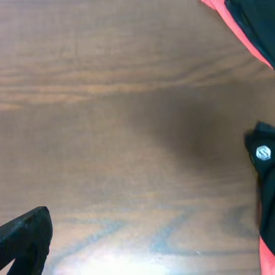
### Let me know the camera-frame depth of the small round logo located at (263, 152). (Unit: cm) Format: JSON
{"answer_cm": 32}

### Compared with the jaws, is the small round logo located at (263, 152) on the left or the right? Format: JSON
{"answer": "right"}

